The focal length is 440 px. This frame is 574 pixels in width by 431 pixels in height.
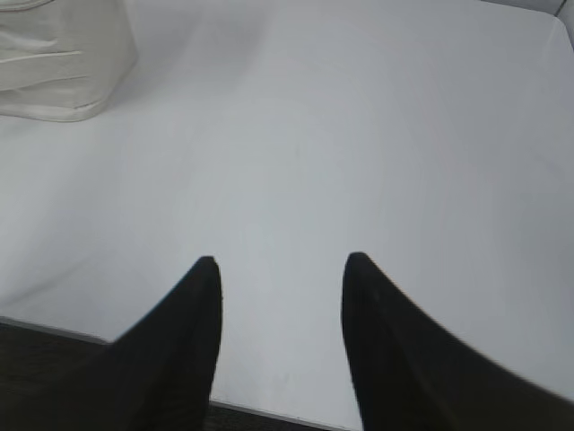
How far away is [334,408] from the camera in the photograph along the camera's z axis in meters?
0.286

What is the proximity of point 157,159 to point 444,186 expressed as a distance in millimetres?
261

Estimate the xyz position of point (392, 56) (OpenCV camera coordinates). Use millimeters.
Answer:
(119, -165, 510)

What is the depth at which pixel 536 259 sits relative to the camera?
1.174ft

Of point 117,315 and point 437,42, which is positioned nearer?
point 117,315

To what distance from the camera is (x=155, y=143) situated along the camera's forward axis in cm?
41.2

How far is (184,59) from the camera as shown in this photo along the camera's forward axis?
1.603 ft

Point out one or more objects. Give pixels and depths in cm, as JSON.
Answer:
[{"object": "bag", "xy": [63, 67], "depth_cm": 36.5}]

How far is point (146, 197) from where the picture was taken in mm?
376

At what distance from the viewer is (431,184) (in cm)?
39.9

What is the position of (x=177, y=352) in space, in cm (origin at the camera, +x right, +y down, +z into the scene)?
(-1.9, 2.6, 7.6)

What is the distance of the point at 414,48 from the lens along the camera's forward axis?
0.522m

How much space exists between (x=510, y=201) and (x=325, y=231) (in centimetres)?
17.0

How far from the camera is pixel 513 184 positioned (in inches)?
15.89

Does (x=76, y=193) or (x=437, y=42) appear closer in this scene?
(x=76, y=193)

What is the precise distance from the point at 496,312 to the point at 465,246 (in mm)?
57

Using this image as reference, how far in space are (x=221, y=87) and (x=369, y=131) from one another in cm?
16.2

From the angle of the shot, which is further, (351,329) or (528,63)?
(528,63)
